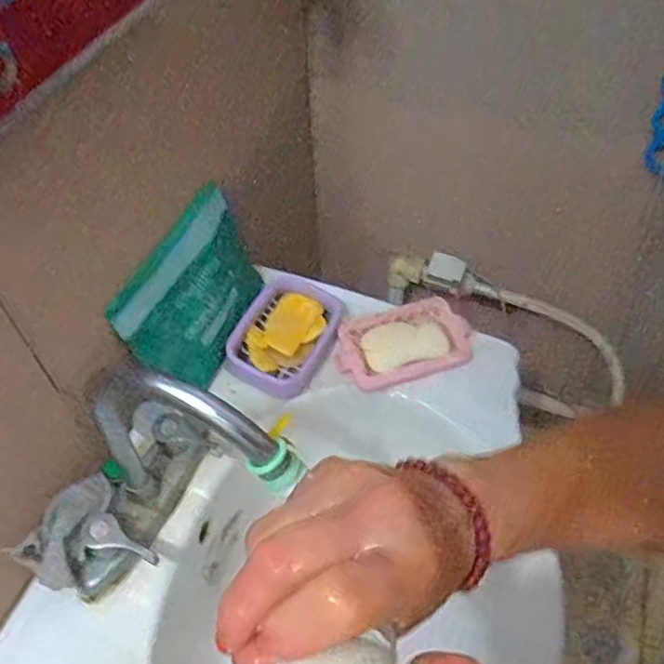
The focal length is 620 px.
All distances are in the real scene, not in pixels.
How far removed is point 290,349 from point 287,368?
0.021 metres

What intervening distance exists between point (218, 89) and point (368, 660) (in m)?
0.778

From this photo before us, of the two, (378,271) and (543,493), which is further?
(378,271)

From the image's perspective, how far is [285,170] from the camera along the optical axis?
0.873 meters

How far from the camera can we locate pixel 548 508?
0.308 metres

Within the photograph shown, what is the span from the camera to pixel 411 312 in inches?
26.48

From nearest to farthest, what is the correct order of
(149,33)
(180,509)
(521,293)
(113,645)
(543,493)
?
(543,493)
(113,645)
(180,509)
(149,33)
(521,293)

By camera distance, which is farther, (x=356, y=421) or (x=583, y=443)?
(x=356, y=421)

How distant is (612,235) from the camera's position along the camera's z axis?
0.748 meters

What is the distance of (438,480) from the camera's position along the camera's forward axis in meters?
0.276

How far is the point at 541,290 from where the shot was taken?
2.839ft

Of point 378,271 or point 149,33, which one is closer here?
point 149,33

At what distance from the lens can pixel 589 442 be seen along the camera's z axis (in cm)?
31.9

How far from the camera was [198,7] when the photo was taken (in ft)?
2.426

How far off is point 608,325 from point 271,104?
0.554 meters

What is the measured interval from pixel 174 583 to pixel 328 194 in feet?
1.821

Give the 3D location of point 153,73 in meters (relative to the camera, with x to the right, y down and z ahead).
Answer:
(-0.239, -0.347, 0.832)

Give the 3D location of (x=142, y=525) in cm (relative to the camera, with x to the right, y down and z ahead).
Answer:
(-16.3, 16.7, 53.3)

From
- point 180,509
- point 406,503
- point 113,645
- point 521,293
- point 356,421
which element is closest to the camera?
point 406,503

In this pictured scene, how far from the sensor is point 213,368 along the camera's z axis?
62.1 cm

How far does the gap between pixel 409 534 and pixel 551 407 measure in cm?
87.1

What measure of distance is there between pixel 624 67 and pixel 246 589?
578 millimetres

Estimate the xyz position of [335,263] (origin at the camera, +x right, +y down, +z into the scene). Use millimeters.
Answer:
(5, -106, 959)
